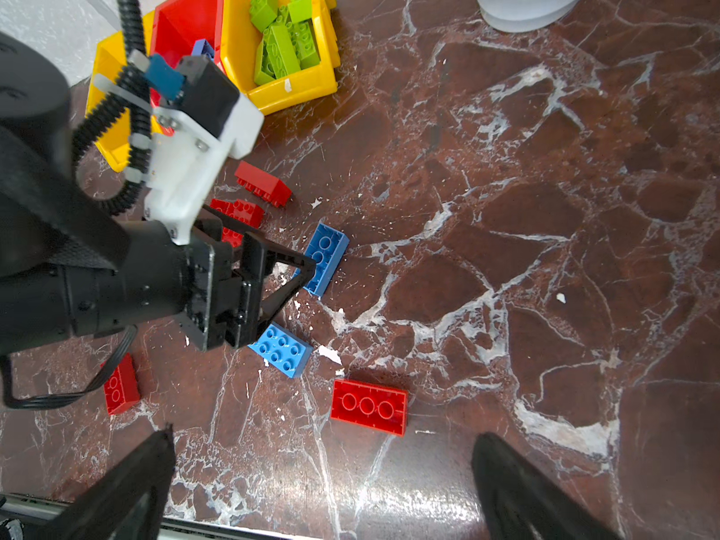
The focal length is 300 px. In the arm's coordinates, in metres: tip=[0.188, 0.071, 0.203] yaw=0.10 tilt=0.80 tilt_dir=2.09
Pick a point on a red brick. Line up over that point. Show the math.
Red brick: pixel (368, 405)
Going straight down, the gripper lands at: (406, 388)
Offset right in the picture ≈ -0.032 m
Offset up in the picture ≈ -0.014 m
Picture right, in the arm's axes = (cos(yaw), sin(yaw)) = (cos(0.10), sin(0.10)) = (0.995, 0.100)
Picture up, in the arm's axes = (-sin(yaw), cos(yaw)) = (-0.100, 0.995)
Move = offset right × picture right + offset up × picture up = -0.032 × (0.995, 0.100) + (-0.014) × (-0.100, 0.995) = (-0.030, -0.017) m
Target = tip + move = (0.188, 0.071) + (-0.030, -0.017) = (0.158, 0.054) m
Distance to move = √((-0.030)² + (-0.017)²) = 0.034 m
Lined up before moving (within 0.02 m)? 0.034 ≥ 0.02, so no
